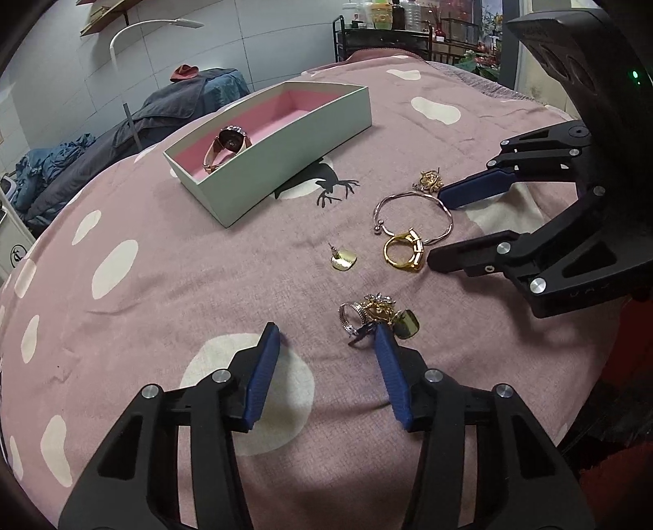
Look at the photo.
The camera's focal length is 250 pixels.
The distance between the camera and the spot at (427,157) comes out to 0.197 metres.
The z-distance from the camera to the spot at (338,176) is 0.203 metres.
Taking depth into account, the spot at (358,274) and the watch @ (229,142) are 0.229 metres apart.
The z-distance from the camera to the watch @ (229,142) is 0.255 metres.
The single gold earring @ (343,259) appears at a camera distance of 0.150 metres.
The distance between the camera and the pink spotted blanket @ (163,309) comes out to 0.141 metres.
